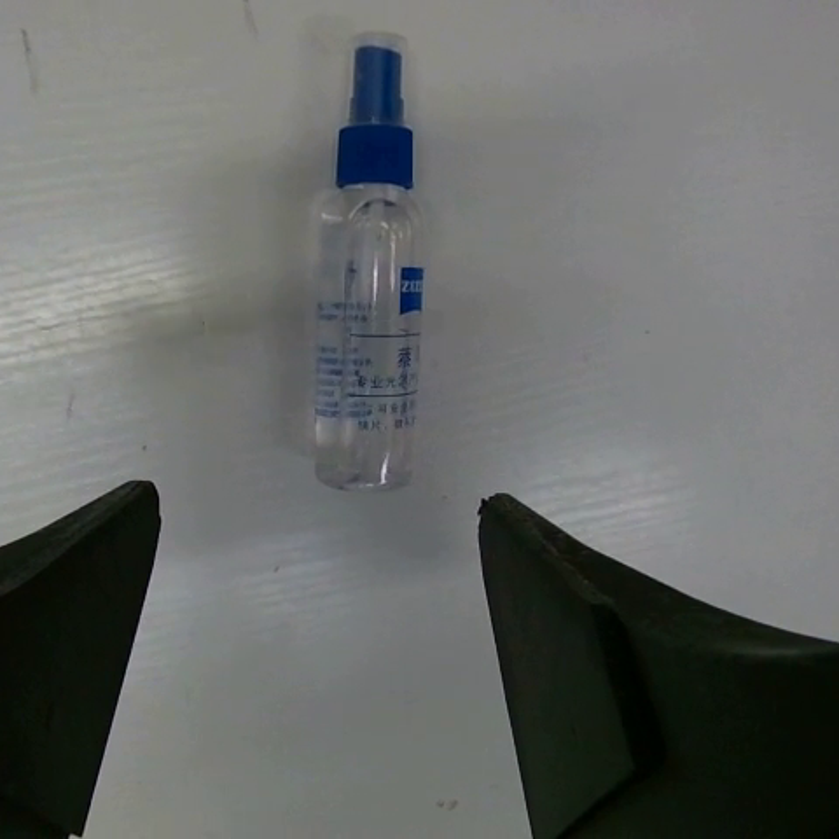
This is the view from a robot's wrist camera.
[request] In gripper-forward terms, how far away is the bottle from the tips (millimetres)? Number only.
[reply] 80
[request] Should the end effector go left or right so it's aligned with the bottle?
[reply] right
